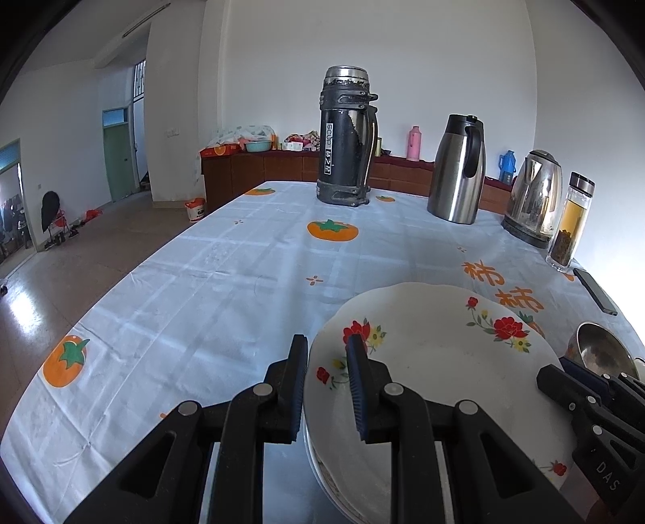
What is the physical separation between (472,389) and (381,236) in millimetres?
317

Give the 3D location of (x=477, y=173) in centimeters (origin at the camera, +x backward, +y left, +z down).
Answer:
(-44.7, -34.4, -23.6)

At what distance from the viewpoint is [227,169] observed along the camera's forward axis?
2256 millimetres

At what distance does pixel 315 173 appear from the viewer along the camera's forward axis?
2135mm

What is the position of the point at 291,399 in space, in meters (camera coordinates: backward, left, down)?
(-0.075, 0.011, 0.041)

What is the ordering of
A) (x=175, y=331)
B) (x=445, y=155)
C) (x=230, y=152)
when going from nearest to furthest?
(x=175, y=331) → (x=445, y=155) → (x=230, y=152)

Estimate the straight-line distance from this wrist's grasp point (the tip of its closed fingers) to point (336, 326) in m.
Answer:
0.012

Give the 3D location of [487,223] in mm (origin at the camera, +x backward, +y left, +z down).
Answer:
(-550, -433, -146)

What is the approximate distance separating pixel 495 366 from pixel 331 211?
437 millimetres

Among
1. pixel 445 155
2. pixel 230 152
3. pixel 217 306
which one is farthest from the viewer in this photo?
pixel 230 152

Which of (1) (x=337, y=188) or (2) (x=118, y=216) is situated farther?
(2) (x=118, y=216)

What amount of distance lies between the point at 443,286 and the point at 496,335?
58 mm

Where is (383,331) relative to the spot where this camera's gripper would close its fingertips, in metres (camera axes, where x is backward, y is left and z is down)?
(-0.024, -0.038, 0.000)

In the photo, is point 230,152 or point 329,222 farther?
point 230,152

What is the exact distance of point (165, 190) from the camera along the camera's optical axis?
3014 millimetres

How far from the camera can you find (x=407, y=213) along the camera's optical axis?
1.766ft

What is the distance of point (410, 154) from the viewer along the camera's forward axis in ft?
6.897

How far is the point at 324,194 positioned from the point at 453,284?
0.367 meters

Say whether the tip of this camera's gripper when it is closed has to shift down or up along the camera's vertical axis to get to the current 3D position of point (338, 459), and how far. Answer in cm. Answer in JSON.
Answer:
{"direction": "down", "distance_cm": 4.1}

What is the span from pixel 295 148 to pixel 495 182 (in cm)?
201.6

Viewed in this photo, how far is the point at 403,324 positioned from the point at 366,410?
0.100m

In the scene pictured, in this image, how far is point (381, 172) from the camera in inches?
78.90

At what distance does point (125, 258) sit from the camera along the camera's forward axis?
1.902m

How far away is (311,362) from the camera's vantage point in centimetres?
11.2

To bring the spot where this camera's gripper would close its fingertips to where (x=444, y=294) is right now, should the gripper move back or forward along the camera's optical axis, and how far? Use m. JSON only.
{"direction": "forward", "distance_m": 0.040}

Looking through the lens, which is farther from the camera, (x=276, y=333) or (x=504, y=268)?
(x=504, y=268)

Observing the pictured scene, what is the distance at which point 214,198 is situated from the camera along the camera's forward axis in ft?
8.130
